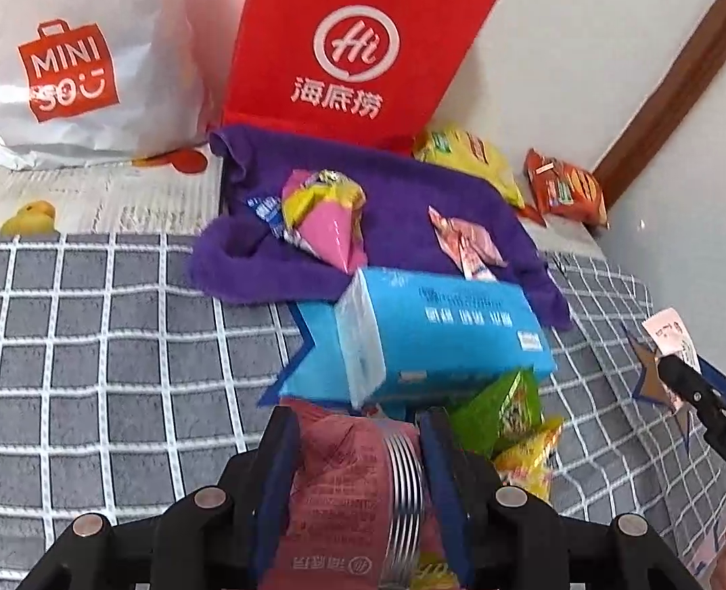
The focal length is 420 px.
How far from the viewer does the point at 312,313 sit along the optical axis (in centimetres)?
31.7

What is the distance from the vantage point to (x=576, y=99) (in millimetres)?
569

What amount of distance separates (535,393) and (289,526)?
8.79 inches

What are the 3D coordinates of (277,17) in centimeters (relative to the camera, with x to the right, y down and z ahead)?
(-7.7, -25.8, 31.7)

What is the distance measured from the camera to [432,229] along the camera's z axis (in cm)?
44.7

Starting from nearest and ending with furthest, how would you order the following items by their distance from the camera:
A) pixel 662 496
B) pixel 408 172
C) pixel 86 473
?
pixel 86 473 < pixel 662 496 < pixel 408 172

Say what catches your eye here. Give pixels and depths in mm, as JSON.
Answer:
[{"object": "dark pink snack packet", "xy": [346, 506], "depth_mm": 93}, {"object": "white Miniso bag", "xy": [76, 12], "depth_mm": 210}, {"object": "blue tissue pack", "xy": [441, 337], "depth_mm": 271}, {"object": "pink-and-yellow cone snack", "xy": [326, 218], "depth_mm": 309}, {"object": "purple towel", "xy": [400, 222], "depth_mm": 437}, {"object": "small pink wrapper", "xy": [465, 242], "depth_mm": 416}]

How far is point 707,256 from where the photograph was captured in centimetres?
52.3

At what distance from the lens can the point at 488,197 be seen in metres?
0.503

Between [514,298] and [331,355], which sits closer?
[331,355]

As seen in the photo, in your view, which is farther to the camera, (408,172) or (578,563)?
(408,172)

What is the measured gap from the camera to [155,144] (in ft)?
1.199

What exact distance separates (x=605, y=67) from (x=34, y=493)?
0.838m

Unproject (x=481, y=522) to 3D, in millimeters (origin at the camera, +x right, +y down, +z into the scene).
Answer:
(23, 43, 69)

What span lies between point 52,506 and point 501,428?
0.913 feet

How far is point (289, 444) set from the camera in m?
0.100

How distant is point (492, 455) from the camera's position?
26.0cm

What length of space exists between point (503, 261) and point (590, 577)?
39.7 centimetres
